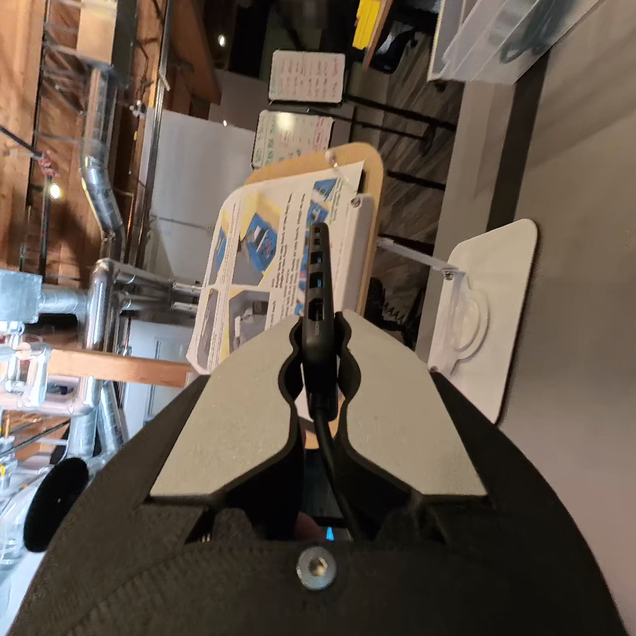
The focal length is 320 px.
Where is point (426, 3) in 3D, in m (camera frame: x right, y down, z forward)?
(0.645, -1.860, 2.088)

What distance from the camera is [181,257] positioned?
174.46 inches

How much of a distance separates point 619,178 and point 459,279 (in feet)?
0.640

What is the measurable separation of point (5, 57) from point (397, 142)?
341.9 cm

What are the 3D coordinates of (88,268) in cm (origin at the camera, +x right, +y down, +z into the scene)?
(-247.2, -51.1, 352.9)

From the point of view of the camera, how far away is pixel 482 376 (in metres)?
0.354

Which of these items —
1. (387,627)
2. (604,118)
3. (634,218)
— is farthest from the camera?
(604,118)

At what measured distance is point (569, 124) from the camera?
311 millimetres

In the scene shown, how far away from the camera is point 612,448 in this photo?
0.212 meters

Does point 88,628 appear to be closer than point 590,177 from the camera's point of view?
Yes

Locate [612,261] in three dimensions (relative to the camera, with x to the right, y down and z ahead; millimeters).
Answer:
(217, -41, 242)

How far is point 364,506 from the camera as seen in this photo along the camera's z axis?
6.9 centimetres

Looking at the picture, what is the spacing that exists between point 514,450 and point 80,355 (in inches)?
119.63

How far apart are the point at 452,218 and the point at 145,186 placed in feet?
14.399

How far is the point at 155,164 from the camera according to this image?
4397 mm

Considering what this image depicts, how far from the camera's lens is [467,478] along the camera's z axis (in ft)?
0.207

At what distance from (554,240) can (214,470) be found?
34.7cm

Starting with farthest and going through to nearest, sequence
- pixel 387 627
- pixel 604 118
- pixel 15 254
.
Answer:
pixel 15 254 → pixel 604 118 → pixel 387 627

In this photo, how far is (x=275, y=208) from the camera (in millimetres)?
421

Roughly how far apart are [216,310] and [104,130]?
3.240 metres

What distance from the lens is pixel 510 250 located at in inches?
13.86

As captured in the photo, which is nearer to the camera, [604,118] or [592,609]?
[592,609]

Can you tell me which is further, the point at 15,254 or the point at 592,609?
the point at 15,254
